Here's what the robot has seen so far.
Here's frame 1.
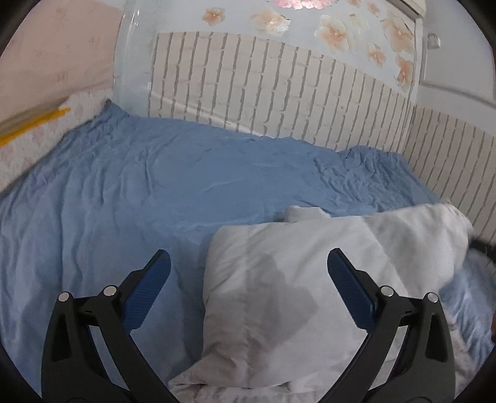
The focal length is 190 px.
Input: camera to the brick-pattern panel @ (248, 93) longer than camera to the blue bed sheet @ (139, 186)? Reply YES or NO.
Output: YES
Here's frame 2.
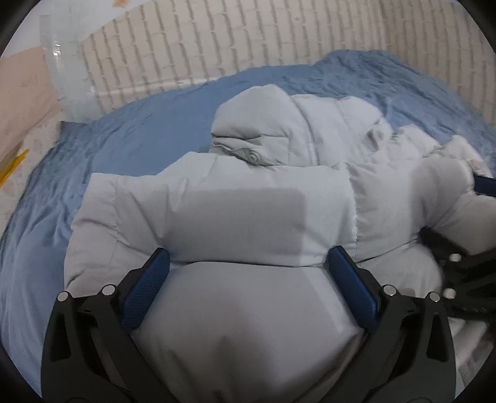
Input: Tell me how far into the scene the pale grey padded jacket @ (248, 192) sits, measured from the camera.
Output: 10.1 centimeters
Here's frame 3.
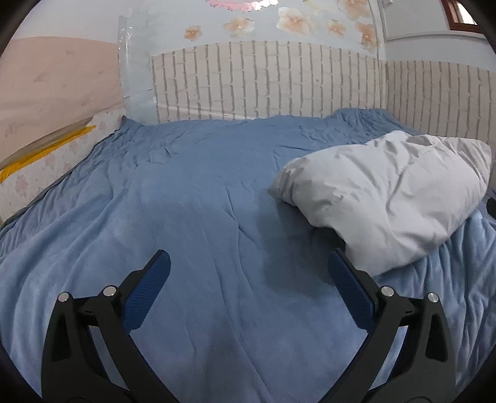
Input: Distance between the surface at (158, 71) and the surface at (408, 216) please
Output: 151.8 centimeters
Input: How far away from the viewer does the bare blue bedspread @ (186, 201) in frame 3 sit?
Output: 31.9 centimeters
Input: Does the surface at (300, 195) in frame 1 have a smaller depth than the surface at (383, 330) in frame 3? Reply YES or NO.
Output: NO
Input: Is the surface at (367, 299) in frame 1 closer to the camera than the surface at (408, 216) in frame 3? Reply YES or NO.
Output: YES
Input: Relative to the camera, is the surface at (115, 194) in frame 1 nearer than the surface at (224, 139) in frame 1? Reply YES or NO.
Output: YES
